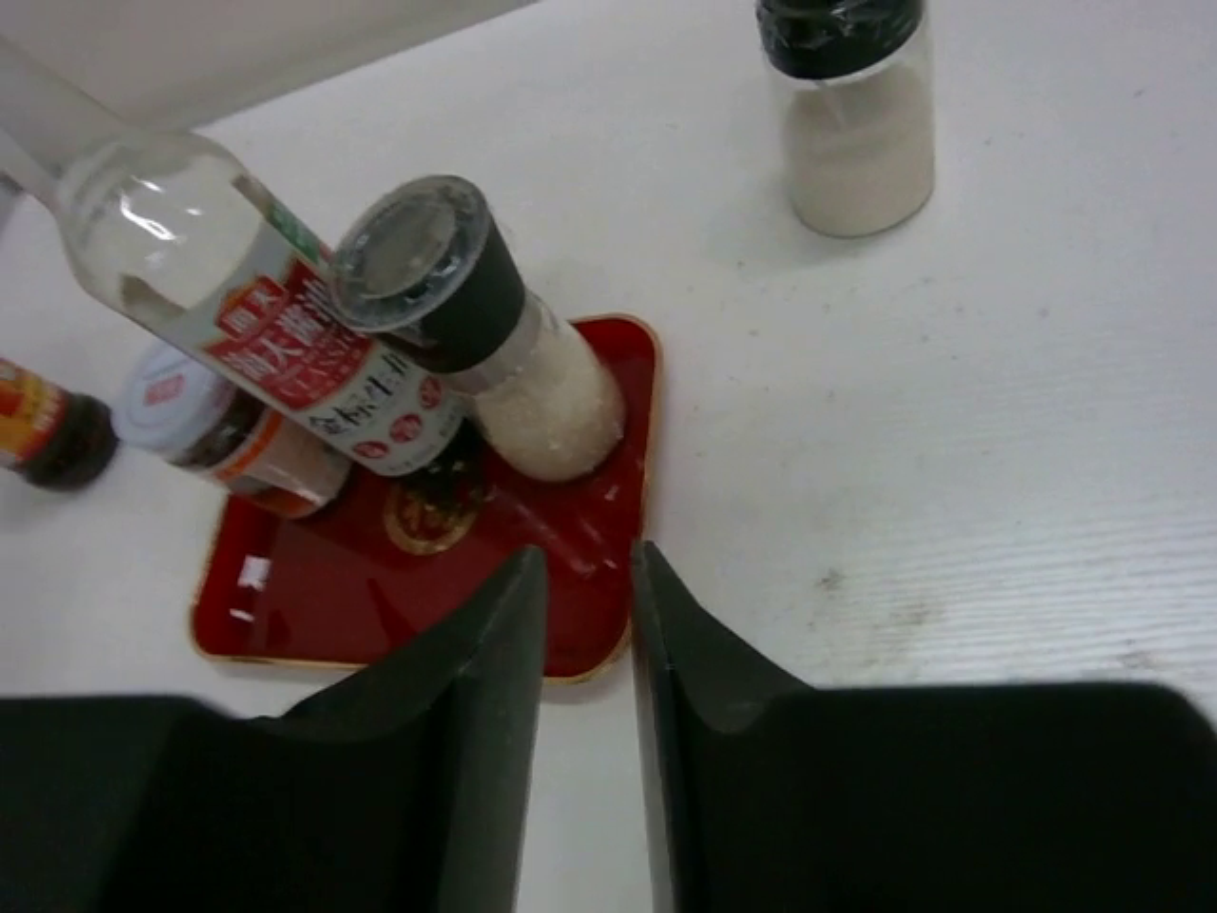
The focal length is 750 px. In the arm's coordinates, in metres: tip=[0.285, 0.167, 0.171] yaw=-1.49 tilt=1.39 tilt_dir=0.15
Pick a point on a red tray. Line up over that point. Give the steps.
Red tray: pixel (331, 588)
Going straight down, the gripper lands at: (757, 700)
Error right in the image: about -0.202 m
Error up in the image: about 0.070 m
Image right, in the arm's axes = (cos(yaw), sin(yaw)) = (cos(-1.49), sin(-1.49)) = (0.081, -0.997)
Image up, in the arm's axes = (-sin(yaw), cos(yaw)) = (0.997, 0.081)
Move = error right * image right + error up * image up = -0.202 * (0.081, -0.997) + 0.070 * (0.997, 0.081) = (0.053, 0.207) m
Goal = tip + move = (0.285, 0.167) + (0.053, 0.207) = (0.338, 0.374) m
Length of the move = sqrt(0.053^2 + 0.207^2) = 0.214 m
Already lined up (within 0.02 m)? 0.214 >= 0.02, so no
